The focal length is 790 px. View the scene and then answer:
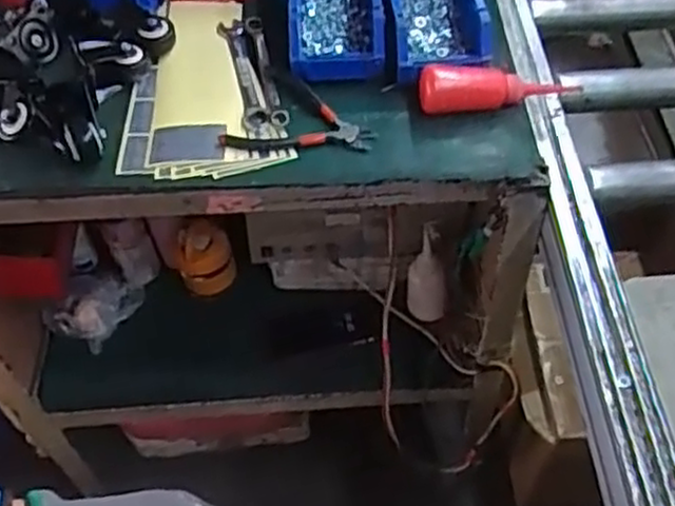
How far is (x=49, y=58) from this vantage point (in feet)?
2.867

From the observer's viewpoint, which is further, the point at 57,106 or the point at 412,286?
the point at 412,286

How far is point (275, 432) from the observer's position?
1.352 m

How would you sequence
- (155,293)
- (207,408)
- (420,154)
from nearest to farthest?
(420,154), (207,408), (155,293)

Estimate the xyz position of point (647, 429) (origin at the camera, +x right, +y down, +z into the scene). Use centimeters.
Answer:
(25.1, 14.3, 63.3)

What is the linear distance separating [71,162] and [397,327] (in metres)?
0.514

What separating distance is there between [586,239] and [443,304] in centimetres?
43.8

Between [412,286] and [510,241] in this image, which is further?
[412,286]

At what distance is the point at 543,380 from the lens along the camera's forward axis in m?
1.129

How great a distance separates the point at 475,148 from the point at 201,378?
533 mm

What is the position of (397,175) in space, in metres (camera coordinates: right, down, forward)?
(0.058, -0.075, 0.757)

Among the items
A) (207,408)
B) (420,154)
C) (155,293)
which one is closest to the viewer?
(420,154)

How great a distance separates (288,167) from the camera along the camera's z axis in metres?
0.780

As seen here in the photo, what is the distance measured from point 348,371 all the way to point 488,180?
444 mm

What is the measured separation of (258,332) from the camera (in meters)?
1.151

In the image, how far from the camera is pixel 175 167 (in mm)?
770

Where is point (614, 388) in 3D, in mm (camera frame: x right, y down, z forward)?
(233, 114, 657)

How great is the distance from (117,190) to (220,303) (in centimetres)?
44.3

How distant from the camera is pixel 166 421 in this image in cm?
114.6

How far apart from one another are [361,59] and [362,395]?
1.636 ft

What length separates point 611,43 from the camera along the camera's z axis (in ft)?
4.223

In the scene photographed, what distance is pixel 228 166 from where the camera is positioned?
0.774 metres

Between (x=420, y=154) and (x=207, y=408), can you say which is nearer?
(x=420, y=154)
